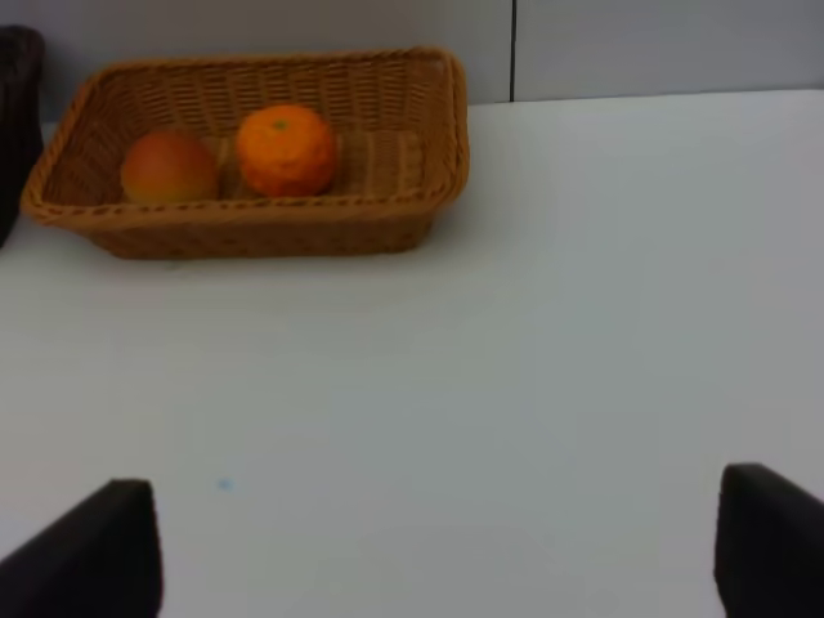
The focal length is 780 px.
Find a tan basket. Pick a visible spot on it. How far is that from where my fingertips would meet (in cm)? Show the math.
Where the fingertips would meet: pixel (431, 506), depth ≈ 12.0 cm
Tan basket: pixel (258, 224), depth ≈ 51.5 cm
Ahead = object depth − fingertip depth = 51.5 − 12.0 = 39.5 cm
Right of the fingertips ≈ -10.5 cm
Down from the fingertips ≈ -8.6 cm
Total distance = √(ahead² + right² + down²) = √(39.5² + (-10.5)² + (-8.6)²) = 41.8 cm
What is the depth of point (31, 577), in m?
0.09
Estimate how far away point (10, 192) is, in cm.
59.4
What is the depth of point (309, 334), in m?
0.51
